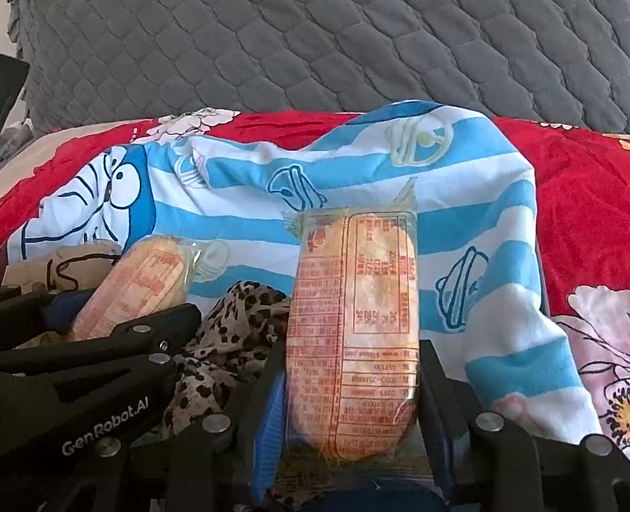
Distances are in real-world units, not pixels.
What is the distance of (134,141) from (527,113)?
440 millimetres

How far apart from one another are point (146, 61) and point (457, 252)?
1.661 ft

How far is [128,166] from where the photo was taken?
25.2cm

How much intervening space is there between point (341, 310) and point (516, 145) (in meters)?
0.237

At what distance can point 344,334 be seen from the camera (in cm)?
10.3

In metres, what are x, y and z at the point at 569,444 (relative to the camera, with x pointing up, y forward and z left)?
(-0.044, 0.062, -0.057)

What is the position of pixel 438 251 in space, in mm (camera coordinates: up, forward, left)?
(2, 176, -61)

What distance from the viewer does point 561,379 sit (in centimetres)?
7.7

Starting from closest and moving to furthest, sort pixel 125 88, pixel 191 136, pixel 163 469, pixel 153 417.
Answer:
pixel 163 469, pixel 153 417, pixel 191 136, pixel 125 88

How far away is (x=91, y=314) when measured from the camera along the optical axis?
14.6 centimetres

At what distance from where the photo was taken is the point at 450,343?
0.143 metres

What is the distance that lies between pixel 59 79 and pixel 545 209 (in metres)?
0.735

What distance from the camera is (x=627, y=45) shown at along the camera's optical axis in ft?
0.868

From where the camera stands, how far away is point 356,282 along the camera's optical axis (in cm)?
10.9

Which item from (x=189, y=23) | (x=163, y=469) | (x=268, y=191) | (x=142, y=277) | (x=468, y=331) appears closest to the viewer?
(x=163, y=469)

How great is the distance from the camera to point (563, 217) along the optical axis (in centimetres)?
18.9

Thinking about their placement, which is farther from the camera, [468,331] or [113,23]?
[113,23]

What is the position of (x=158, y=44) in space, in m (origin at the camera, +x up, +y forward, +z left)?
(0.294, 0.430, 0.229)

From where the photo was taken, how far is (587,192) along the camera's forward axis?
0.198m

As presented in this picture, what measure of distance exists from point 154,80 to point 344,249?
49.4 cm

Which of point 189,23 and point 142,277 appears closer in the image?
point 142,277

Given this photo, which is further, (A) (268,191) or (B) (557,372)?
(A) (268,191)

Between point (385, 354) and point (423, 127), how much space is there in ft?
0.421
